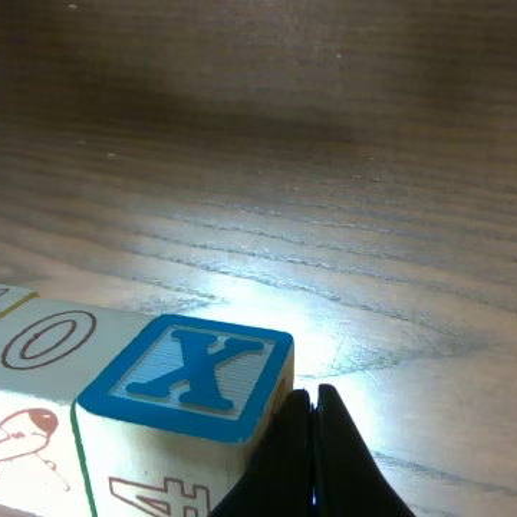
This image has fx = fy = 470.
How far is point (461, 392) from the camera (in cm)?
19.2
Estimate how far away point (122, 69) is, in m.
0.184
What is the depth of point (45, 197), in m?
0.200
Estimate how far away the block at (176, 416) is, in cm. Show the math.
Physical size ≈ 3.4 cm
Edge pixels: (75, 416), (270, 416)
Apparent size = 270 − 75 = 195 px
Distance from the camera = focal length × physical size ÷ apparent size = 470 × 3.4 ÷ 195 = 8.2 cm
